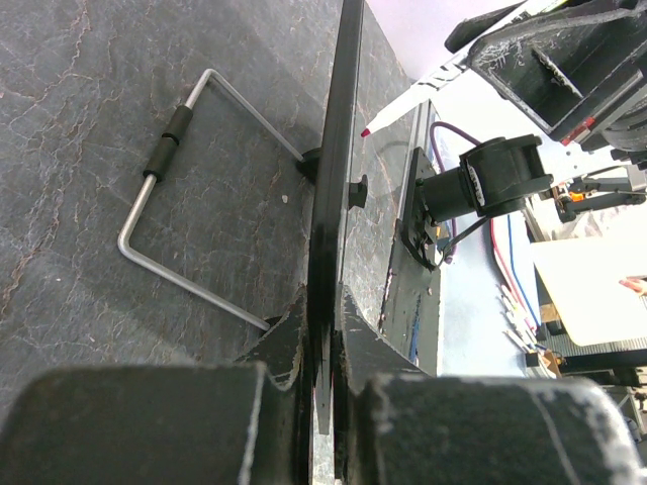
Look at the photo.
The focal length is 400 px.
measured depth of the point at [253, 226]: 0.27 metres
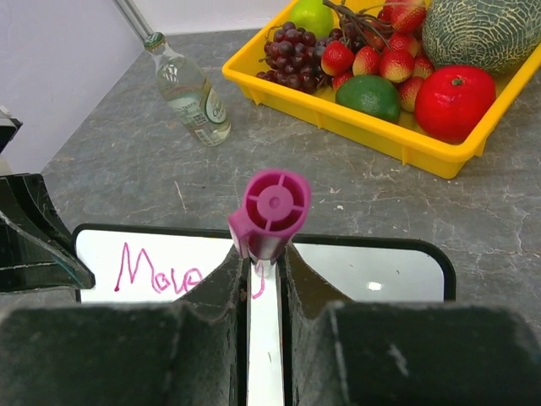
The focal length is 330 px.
measured depth of the point at [325, 294]: 0.09 metres
